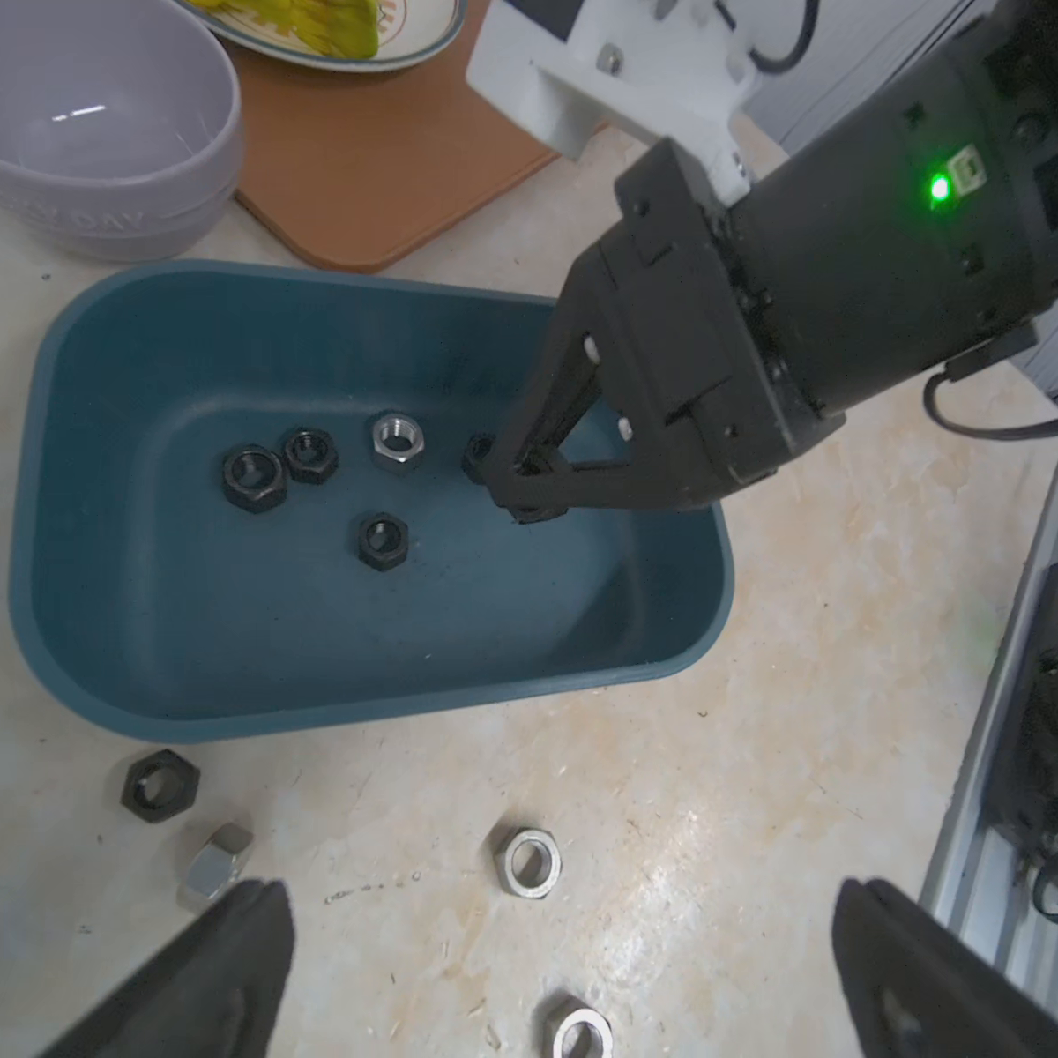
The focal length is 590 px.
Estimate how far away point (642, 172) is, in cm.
11.7
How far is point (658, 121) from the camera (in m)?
0.146
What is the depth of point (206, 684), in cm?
22.4
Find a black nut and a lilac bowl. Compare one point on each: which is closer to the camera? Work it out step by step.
Black nut: at (163, 780), depth ~ 21.0 cm
Lilac bowl: at (80, 104), depth ~ 26.7 cm
Comparison: 21.0 < 26.7
Answer: black nut
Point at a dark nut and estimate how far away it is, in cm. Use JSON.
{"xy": [309, 446], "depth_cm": 26.7}
